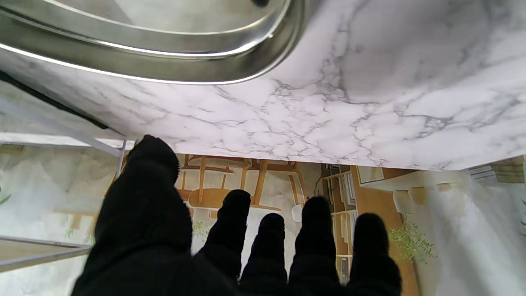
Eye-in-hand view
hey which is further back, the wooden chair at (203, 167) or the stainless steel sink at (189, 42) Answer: wooden chair
